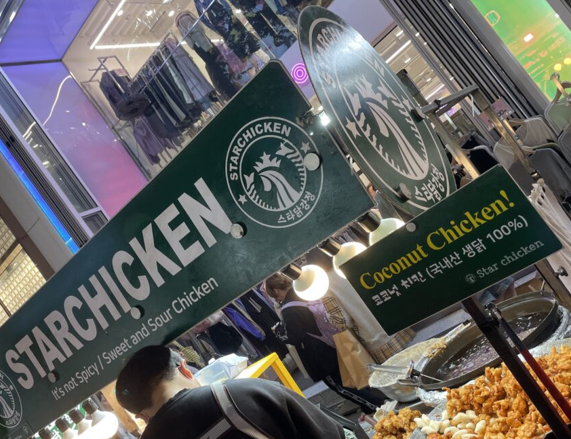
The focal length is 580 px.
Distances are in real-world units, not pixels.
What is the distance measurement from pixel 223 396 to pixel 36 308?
1.02 m

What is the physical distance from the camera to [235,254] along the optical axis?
1808 millimetres

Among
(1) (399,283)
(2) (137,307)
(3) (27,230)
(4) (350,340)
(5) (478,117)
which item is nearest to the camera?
(1) (399,283)

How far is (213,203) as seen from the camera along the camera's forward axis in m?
1.79

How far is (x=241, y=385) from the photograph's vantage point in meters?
2.14

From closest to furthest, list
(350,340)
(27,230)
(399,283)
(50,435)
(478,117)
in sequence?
1. (399,283)
2. (50,435)
3. (350,340)
4. (478,117)
5. (27,230)

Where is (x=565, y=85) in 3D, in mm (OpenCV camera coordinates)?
(2319, -1112, 4888)

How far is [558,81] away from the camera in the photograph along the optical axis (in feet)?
15.6

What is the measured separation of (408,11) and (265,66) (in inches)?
154

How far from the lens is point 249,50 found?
6.19 metres

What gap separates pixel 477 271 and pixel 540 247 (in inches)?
6.0

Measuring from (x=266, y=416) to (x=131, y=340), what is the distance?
0.61m

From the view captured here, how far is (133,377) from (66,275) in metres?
0.53

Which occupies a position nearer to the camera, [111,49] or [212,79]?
[212,79]

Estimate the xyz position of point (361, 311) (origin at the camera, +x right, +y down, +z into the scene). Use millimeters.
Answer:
(624, 762, 4777)

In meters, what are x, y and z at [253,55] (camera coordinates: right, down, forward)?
(-0.34, -1.74, 6.19)

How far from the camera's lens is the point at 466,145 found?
5174 millimetres

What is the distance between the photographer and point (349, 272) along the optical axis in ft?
5.07

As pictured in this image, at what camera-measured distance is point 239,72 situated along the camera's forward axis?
6291 millimetres

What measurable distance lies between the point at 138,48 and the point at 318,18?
21.4ft

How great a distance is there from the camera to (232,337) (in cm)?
684

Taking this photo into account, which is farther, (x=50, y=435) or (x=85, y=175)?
(x=85, y=175)

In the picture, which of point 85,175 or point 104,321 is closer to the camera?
point 104,321
